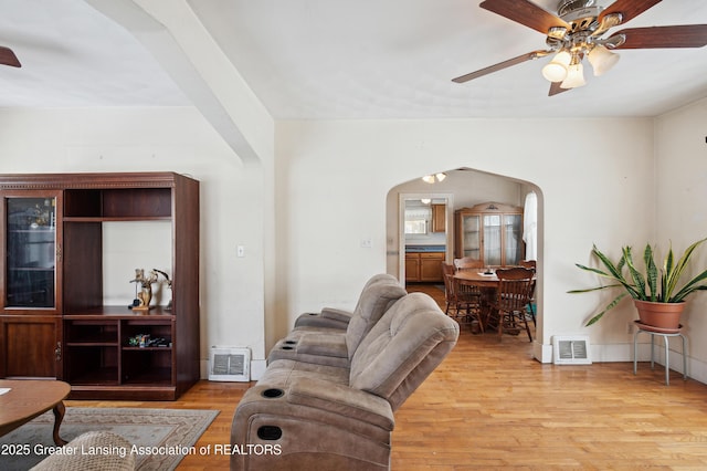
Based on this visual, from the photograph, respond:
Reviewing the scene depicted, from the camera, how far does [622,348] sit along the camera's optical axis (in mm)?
3811

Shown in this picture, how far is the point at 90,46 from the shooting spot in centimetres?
229

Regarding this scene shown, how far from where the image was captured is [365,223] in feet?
12.5

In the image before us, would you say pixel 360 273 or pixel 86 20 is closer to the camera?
pixel 86 20

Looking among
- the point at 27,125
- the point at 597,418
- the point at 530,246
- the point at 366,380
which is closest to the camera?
the point at 366,380

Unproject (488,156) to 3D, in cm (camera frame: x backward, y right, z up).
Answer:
(-382, 145, 85)

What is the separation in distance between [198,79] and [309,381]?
1.85m

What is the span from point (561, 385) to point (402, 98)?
2961 millimetres

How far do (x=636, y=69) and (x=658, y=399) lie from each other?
2.64 meters

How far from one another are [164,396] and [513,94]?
3934 millimetres

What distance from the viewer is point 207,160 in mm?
3475

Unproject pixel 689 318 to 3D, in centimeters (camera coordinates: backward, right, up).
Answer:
(-343, 324, -80)

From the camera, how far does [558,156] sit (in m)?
3.81

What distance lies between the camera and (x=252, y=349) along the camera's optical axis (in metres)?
3.46

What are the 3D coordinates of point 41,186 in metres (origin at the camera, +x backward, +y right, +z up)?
(-2.97, -2.60, 0.41)

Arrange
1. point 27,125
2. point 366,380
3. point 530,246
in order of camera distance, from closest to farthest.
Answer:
point 366,380 → point 27,125 → point 530,246

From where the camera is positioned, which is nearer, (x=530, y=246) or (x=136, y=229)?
(x=136, y=229)

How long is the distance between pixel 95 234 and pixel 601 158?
17.0 feet

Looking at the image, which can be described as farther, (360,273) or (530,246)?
(530,246)

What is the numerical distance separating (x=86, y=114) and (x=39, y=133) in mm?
490

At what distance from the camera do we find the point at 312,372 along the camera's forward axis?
2299 millimetres

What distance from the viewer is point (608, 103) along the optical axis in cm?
336

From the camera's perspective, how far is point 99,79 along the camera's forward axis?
2777 millimetres
